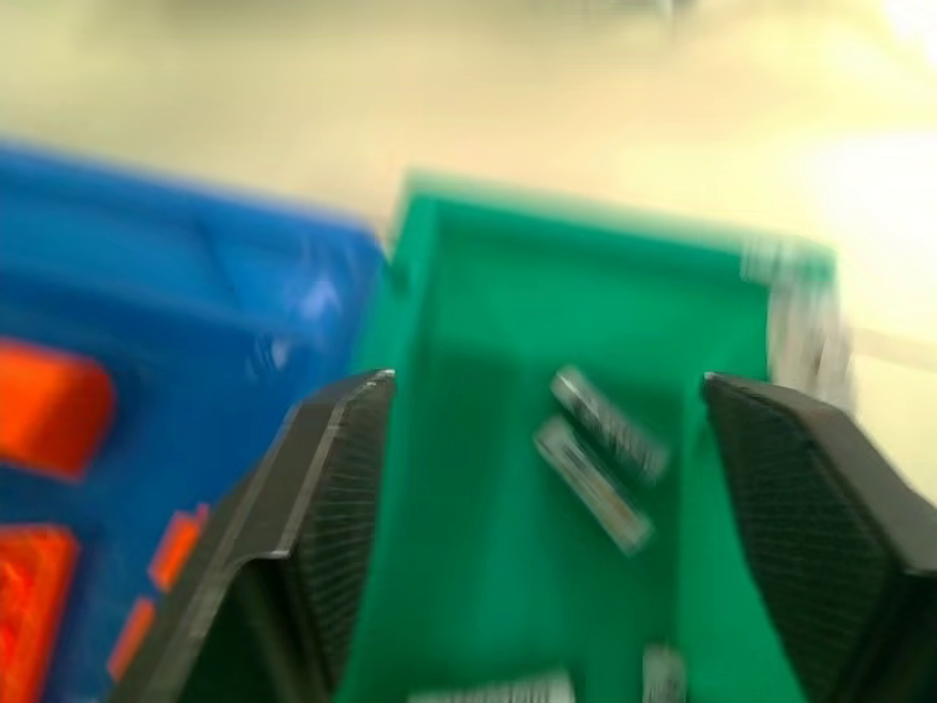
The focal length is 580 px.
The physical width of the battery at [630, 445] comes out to 1.4 centimeters.
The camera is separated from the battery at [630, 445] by 20.4 centimeters.
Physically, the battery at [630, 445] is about 5.1 centimeters in length.
